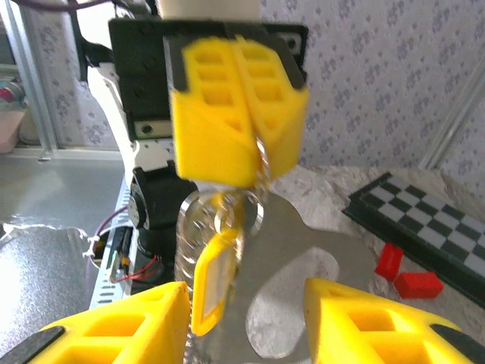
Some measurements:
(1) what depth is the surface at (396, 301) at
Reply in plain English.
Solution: Looking through the camera, the surface at (396, 301) is about 457 millimetres away.
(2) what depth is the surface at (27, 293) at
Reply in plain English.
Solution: Looking through the camera, the surface at (27, 293) is about 387 millimetres away.
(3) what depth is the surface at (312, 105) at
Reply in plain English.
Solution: Looking through the camera, the surface at (312, 105) is about 725 millimetres away.
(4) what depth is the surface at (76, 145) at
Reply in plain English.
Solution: Looking through the camera, the surface at (76, 145) is about 679 millimetres away.
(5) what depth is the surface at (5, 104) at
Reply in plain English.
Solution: Looking through the camera, the surface at (5, 104) is about 739 millimetres away.
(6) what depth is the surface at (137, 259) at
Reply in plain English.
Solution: Looking through the camera, the surface at (137, 259) is about 445 millimetres away.
